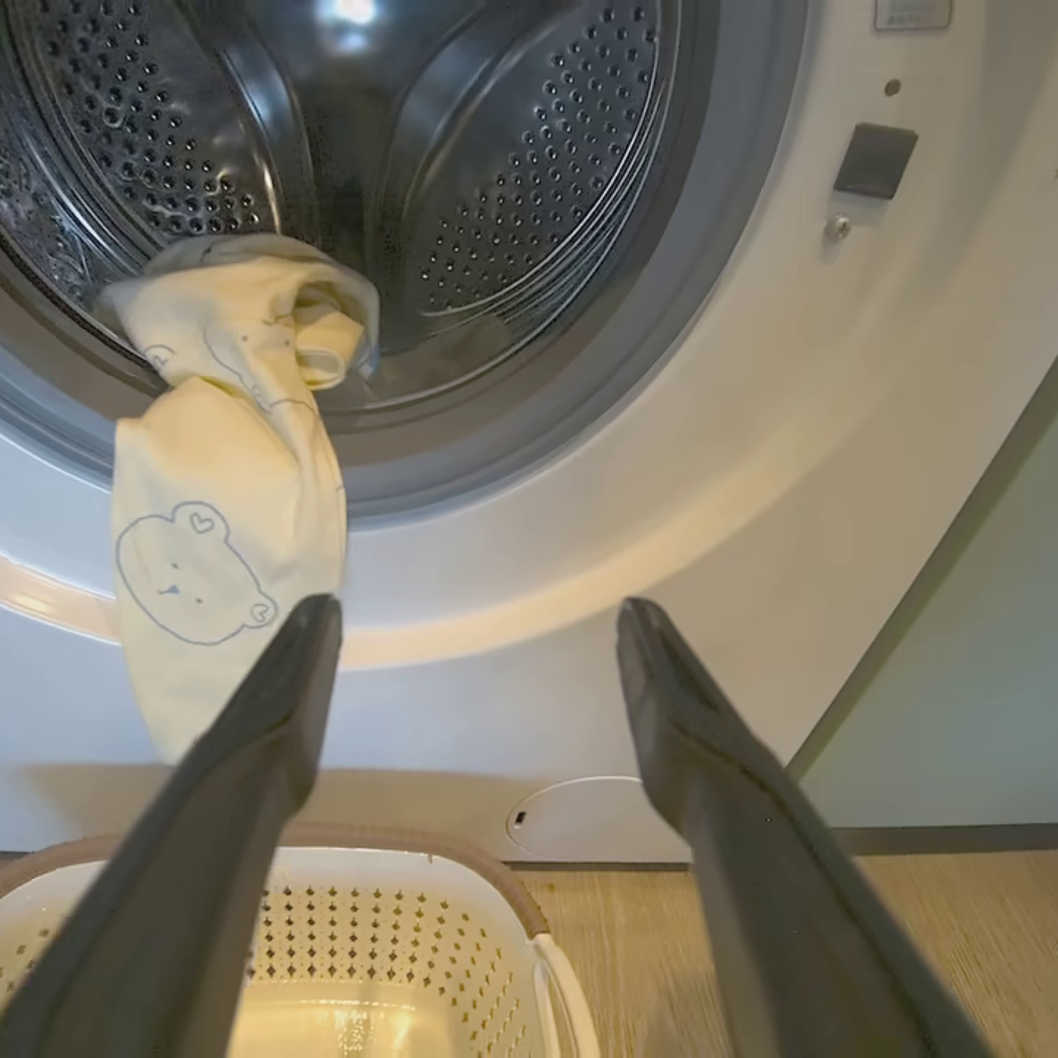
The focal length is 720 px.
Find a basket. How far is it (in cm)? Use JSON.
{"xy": [390, 942], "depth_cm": 41.7}
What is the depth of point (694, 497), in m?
0.317
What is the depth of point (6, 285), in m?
0.294
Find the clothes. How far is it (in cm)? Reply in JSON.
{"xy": [228, 501], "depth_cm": 29.7}
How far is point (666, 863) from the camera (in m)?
0.530
